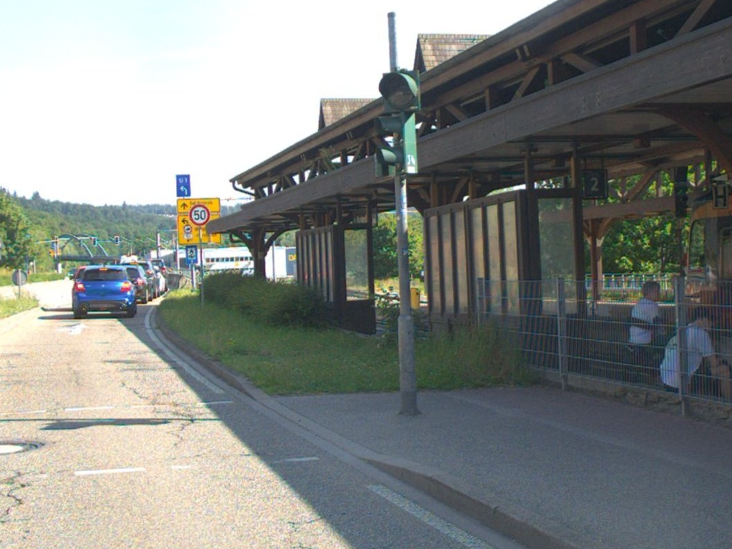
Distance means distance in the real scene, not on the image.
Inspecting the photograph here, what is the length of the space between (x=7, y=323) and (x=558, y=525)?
2543 cm

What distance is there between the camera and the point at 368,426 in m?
10.4

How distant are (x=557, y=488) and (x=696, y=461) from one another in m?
1.58

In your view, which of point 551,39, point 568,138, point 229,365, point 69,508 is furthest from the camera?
point 551,39

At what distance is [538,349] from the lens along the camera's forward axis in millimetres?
14380

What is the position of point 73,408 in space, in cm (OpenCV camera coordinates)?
(-316, 138, 1216)

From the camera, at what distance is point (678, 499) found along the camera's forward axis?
22.7 feet

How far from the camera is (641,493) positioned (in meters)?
7.00

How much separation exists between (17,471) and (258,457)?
6.10 ft

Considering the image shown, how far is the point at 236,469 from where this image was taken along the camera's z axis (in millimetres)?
8485

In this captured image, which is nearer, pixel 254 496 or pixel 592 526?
pixel 592 526

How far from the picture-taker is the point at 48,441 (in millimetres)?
10123

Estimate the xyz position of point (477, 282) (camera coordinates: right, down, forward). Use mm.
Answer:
(1622, 113, 16402)

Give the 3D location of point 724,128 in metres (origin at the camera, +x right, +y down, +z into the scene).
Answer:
(4.63, -1.79, 14.44)

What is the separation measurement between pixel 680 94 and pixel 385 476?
17.0 ft

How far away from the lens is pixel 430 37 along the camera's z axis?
26.8 m

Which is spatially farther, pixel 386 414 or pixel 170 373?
pixel 170 373

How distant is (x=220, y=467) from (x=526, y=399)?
4480 mm

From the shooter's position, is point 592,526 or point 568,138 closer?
point 592,526

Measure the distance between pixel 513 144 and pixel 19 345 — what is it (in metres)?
11.7

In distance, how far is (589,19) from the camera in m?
16.7

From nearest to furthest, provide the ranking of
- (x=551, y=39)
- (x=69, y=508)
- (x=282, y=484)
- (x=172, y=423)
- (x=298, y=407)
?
(x=69, y=508) < (x=282, y=484) < (x=172, y=423) < (x=298, y=407) < (x=551, y=39)

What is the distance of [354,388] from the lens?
1314cm
